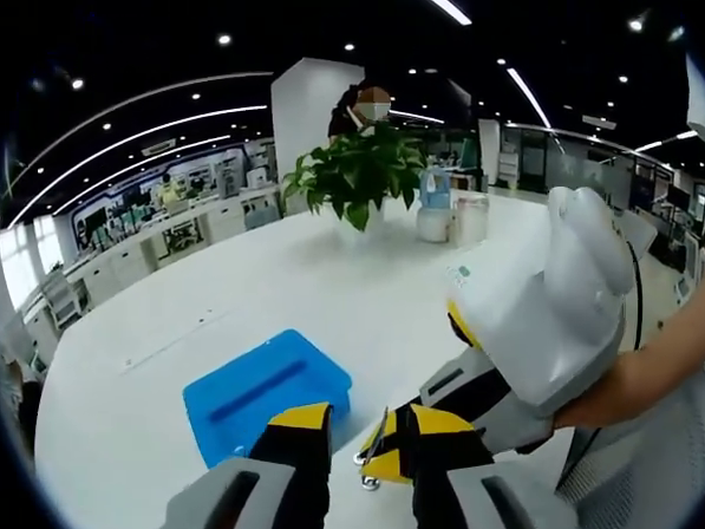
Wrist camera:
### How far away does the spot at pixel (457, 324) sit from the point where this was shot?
9 centimetres.

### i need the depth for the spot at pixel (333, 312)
42 centimetres.

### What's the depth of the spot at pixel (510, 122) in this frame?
393 centimetres.

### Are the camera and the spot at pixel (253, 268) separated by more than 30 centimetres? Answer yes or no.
Yes.

